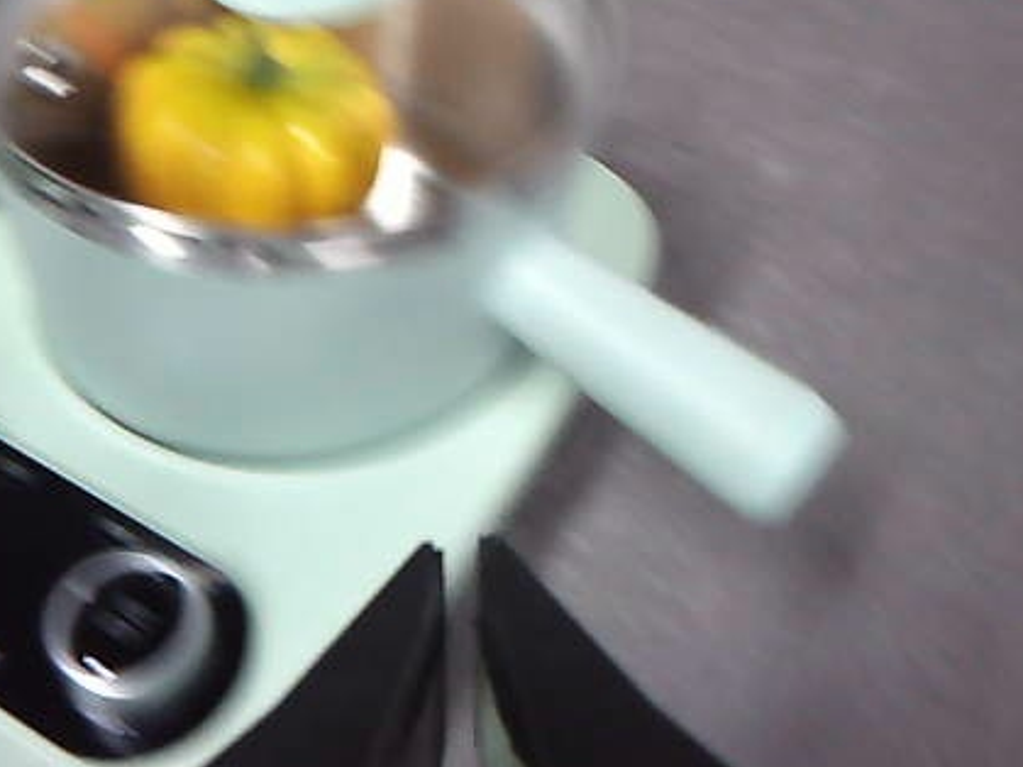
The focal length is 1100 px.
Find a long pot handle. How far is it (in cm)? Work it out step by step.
Position in the image: (743, 426)
Edges: (515, 251), (815, 482)
Size in pixels = √((815 − 515)² + (482 − 251)²) = 379 px
Physical size ≈ 8.3 cm
Distance = focal length × physical size ÷ size in pixels = 1100 × 8.3 ÷ 379 = 24.1 cm
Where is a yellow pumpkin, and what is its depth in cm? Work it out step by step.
Position in the image: (250, 123)
Edges: (114, 107), (388, 140)
Size in pixels = √((388 − 114)² + (140 − 107)²) = 276 px
Physical size ≈ 7.7 cm
Distance = focal length × physical size ÷ size in pixels = 1100 × 7.7 ÷ 276 = 30.7 cm
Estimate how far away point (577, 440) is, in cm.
37.1
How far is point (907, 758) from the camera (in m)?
0.312
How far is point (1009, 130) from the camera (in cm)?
49.3
